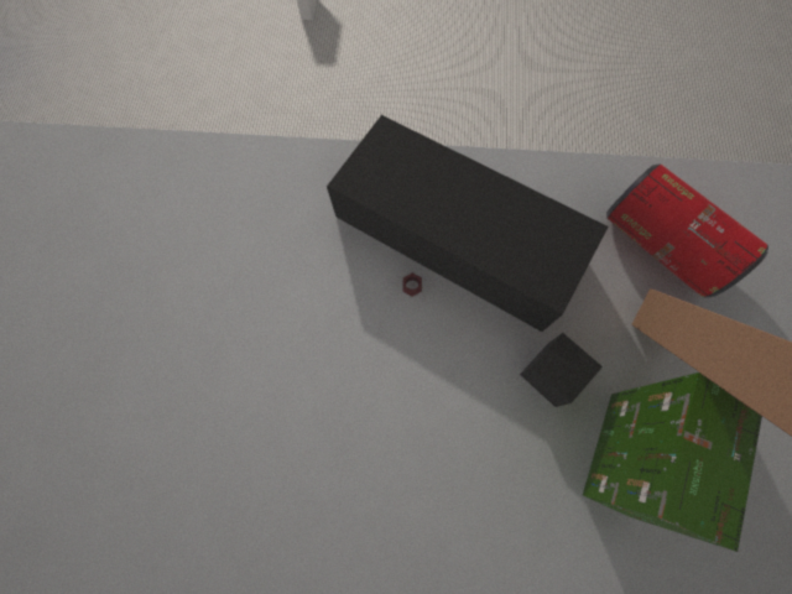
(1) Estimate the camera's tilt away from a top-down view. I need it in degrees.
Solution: 19
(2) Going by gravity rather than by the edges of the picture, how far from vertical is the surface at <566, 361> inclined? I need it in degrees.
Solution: 90
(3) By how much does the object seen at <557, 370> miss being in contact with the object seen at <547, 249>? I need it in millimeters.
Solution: 11
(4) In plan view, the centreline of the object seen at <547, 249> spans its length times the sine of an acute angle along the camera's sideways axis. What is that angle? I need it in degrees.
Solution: 54
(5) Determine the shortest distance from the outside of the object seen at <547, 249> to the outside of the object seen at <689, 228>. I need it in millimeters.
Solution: 32
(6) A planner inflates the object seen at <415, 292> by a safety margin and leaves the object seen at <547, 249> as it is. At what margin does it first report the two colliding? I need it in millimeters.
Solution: 15
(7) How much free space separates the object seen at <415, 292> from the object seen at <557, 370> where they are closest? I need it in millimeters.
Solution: 121
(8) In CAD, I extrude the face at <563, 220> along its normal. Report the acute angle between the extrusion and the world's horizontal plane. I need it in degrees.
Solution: 90
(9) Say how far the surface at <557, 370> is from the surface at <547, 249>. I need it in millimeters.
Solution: 104
